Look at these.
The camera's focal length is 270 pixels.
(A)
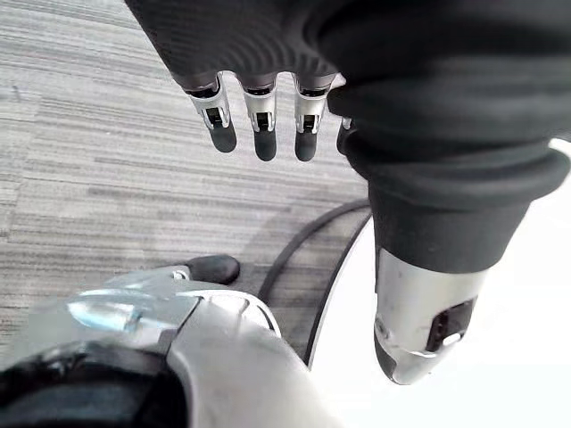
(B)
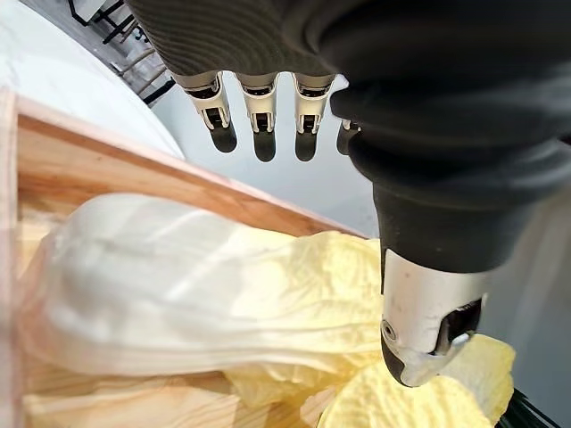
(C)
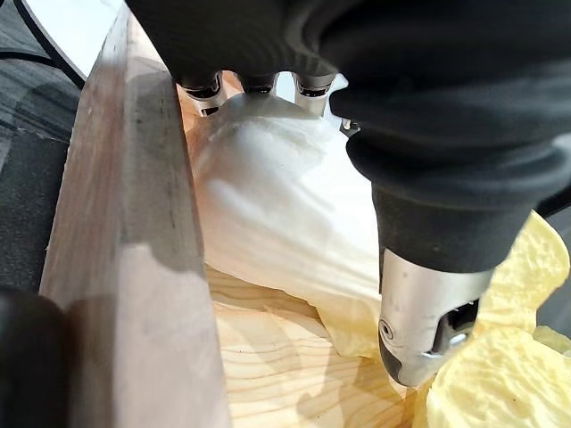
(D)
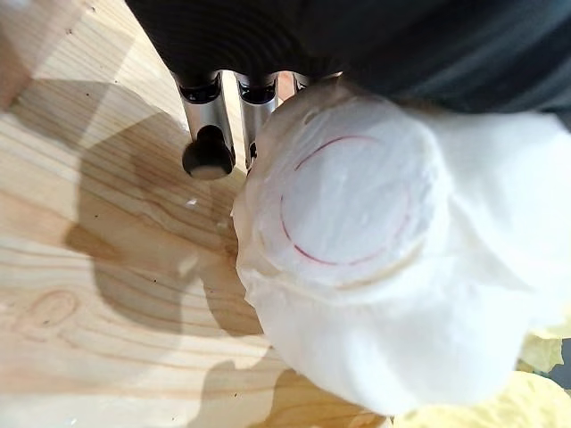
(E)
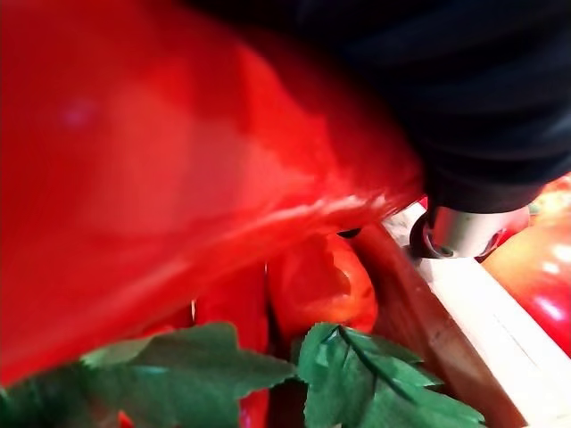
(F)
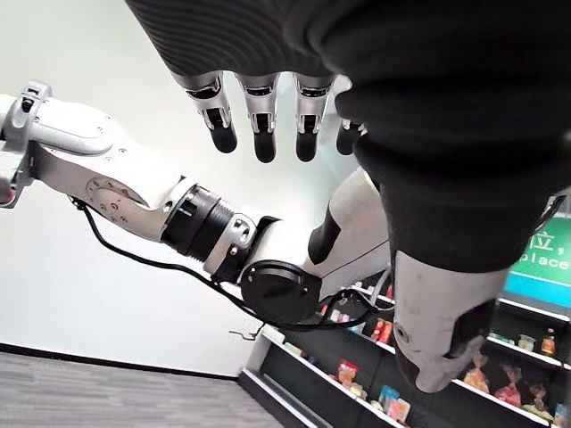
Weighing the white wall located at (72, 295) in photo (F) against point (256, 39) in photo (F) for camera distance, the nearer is point (256, 39) in photo (F).
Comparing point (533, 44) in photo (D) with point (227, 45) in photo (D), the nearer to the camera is point (533, 44) in photo (D).
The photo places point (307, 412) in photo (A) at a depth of 125 millimetres.
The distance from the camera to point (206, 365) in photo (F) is 2444 millimetres.
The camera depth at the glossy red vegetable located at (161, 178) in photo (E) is 50 millimetres.
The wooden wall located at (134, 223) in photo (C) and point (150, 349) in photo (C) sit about 32 millimetres from each other.
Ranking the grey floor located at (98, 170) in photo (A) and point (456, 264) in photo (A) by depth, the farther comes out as the grey floor located at (98, 170) in photo (A).
